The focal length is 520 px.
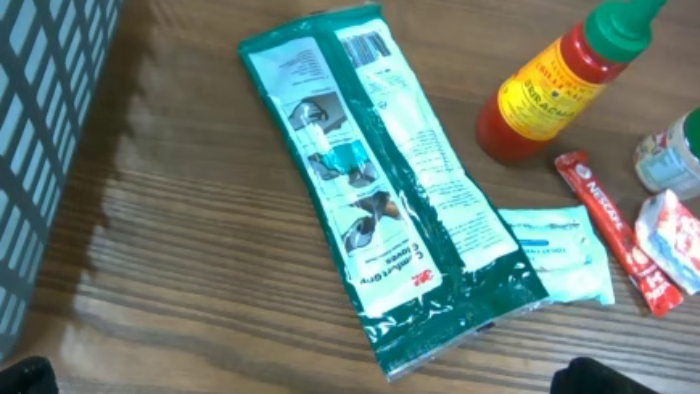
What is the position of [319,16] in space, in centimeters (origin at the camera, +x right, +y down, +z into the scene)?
(-2.8, -15.9, 46.2)

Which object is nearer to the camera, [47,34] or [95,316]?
[47,34]

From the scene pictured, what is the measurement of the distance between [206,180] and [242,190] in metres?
0.03

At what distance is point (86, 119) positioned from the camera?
0.39 metres

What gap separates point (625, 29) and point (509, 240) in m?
0.16

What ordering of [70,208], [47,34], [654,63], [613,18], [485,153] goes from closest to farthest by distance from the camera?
[47,34] → [613,18] → [70,208] → [485,153] → [654,63]

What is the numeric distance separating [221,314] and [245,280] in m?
0.03

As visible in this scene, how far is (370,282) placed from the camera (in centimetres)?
38.1

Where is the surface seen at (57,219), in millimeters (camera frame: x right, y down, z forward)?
(-210, 16, 358)

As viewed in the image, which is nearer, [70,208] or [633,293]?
[70,208]

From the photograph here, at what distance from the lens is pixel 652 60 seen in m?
0.56

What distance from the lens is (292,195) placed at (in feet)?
1.34

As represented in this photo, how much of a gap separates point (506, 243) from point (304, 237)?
0.15 m

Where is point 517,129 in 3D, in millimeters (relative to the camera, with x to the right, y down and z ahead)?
(132, -53, 424)

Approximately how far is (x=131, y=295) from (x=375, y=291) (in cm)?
17.3

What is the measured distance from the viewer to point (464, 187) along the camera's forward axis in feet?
1.37

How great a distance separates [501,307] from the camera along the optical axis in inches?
14.96

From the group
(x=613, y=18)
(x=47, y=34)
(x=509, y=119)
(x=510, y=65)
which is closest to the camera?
(x=47, y=34)

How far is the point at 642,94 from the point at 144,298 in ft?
1.65

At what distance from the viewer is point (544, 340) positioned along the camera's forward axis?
417mm

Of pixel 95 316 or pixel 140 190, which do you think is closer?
pixel 95 316

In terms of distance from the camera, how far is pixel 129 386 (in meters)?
0.34

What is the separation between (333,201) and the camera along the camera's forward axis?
40.1cm
